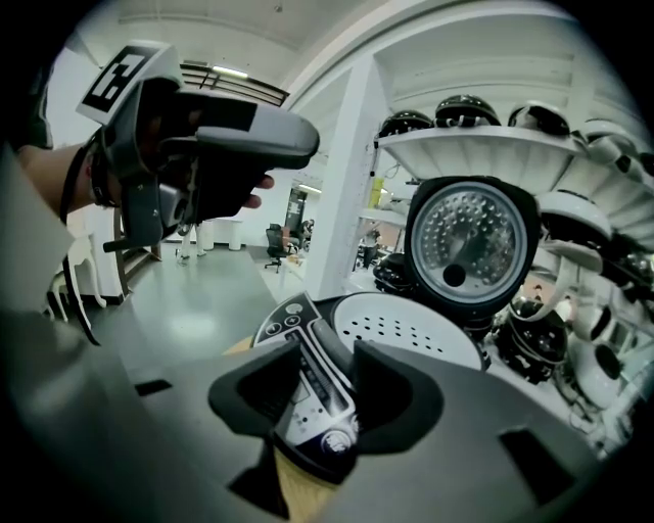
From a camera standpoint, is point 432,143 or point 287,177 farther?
point 287,177

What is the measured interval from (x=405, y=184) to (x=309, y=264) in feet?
2.462

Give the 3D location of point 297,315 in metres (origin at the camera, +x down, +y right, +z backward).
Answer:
(0.052, -0.030, -0.149)

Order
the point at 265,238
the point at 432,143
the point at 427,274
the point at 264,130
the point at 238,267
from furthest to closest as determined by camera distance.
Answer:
the point at 265,238 > the point at 238,267 > the point at 432,143 > the point at 427,274 > the point at 264,130

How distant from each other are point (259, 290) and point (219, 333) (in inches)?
38.68

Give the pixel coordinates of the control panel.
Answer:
(306,378)

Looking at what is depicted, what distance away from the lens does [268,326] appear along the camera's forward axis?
5.52 inches

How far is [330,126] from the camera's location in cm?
193.0

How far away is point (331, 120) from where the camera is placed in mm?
1765

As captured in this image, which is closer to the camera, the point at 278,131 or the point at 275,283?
the point at 278,131

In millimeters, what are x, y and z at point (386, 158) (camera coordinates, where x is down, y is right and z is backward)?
(-739, 414, -926)

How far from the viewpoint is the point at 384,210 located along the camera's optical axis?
0.704m

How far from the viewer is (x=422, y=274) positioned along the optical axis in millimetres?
309

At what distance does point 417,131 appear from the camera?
1.715 feet

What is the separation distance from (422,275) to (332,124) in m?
2.650

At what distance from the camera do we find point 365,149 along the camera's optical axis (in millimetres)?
764

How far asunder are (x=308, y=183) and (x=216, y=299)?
432.4 centimetres

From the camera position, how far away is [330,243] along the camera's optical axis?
2.860 feet
